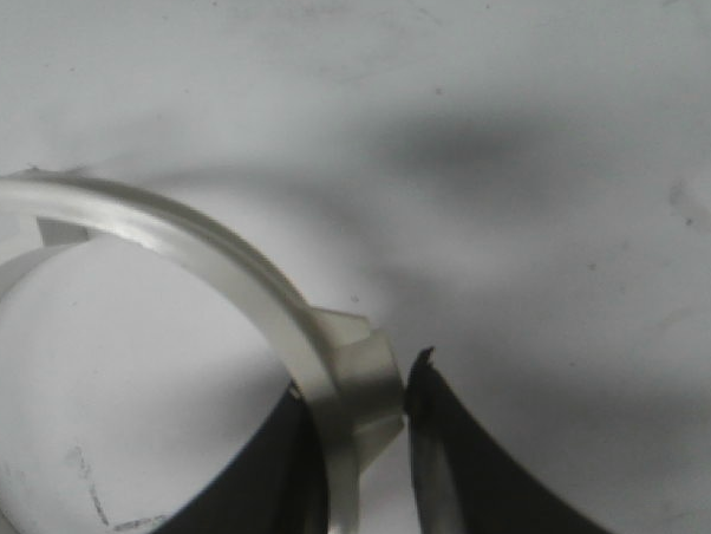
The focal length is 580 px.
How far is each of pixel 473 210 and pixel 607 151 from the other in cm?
3.8

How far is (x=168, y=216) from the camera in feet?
0.338

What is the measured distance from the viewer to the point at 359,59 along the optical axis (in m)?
0.159

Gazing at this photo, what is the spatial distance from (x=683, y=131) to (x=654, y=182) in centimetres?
1.5

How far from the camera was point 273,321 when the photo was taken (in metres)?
0.099

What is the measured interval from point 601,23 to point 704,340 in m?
0.089

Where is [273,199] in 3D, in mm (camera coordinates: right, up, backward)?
(-23, 19, -164)

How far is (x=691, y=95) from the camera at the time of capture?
0.500 ft

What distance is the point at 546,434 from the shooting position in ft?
0.536

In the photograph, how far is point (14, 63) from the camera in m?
0.166

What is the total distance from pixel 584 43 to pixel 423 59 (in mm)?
42

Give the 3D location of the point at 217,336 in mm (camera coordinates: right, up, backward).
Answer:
(-40, -20, -168)

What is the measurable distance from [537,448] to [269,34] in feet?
0.448

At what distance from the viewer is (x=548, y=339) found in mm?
161

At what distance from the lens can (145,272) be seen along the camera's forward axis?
6.63 inches

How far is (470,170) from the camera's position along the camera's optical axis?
0.159m

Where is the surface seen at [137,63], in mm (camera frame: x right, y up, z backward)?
(-61, 57, -163)

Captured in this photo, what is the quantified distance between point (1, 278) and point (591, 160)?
0.529 ft
